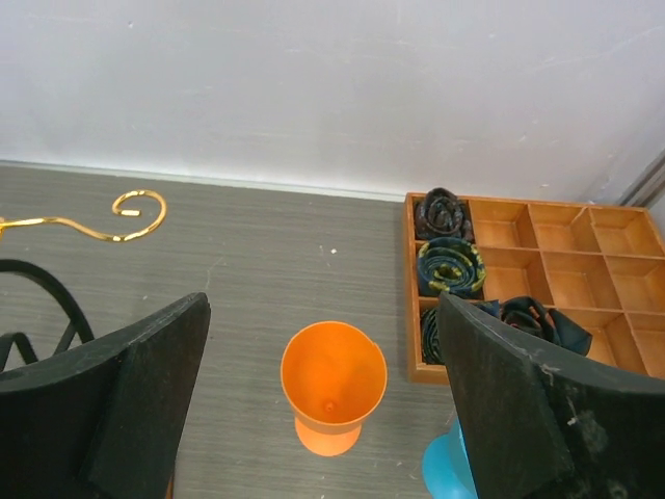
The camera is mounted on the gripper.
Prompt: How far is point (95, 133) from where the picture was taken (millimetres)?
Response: Approximately 628 millimetres.

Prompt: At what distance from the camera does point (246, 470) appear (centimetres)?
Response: Approximately 42.3 centimetres.

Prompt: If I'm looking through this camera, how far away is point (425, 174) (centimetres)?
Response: Approximately 62.4 centimetres.

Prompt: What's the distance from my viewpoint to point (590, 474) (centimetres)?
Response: Approximately 6.6 centimetres.

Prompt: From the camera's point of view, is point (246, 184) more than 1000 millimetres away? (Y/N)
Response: N.

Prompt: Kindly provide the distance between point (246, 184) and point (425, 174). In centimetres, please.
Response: Approximately 28.2 centimetres.

